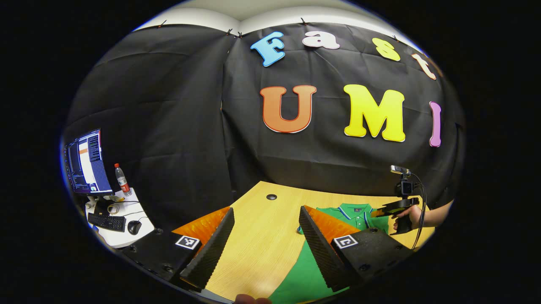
[request] Work out which of the shirt at <359, 213> and the surface at <201, 95> is closer to the camera.
[reply] Going with the shirt at <359, 213>.
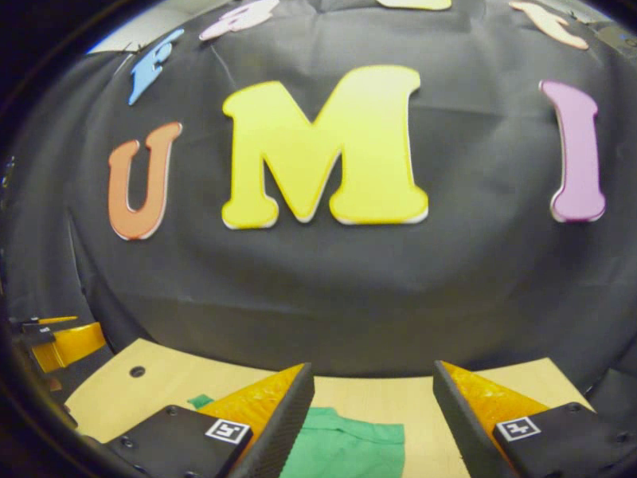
[request] Work out which of the surface at <467, 345> and the surface at <501, 397> is closer to the camera.
[reply] Going with the surface at <501, 397>.
